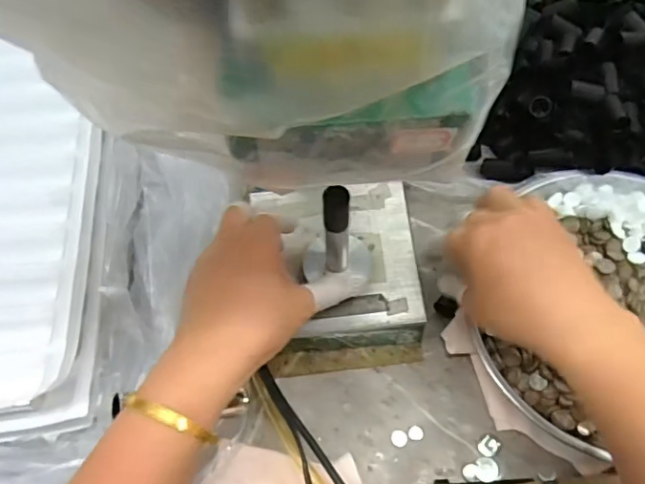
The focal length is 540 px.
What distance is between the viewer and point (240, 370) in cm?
29.2

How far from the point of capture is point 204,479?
0.374 metres

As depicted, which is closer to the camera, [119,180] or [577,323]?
[577,323]

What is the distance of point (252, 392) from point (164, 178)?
0.171 metres

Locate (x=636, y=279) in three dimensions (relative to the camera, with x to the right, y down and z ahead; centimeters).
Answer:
(24.3, 2.9, 40.8)

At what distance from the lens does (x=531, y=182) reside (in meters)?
0.441

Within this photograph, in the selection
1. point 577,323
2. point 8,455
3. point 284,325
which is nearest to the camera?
point 577,323

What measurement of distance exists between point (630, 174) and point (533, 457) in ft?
0.794

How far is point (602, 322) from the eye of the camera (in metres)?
0.272

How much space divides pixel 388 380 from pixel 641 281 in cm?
21.0

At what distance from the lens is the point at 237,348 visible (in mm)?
292

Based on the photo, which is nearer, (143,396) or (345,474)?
(143,396)

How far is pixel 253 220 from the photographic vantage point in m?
0.341

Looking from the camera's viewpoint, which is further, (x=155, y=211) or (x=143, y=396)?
(x=155, y=211)

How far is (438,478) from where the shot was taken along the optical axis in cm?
37.3

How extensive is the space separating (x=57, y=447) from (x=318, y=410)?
0.184 meters

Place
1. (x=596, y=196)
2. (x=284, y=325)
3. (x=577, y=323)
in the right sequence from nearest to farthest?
(x=577, y=323) < (x=284, y=325) < (x=596, y=196)

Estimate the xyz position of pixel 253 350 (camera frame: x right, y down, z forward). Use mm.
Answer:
(-38, 60, 296)

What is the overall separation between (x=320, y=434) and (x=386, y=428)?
0.164 ft

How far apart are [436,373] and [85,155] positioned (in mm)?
306

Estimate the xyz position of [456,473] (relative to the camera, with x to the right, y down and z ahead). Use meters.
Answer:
(0.096, 0.167, 0.374)

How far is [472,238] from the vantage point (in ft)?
1.043

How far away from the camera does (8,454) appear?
36.1cm
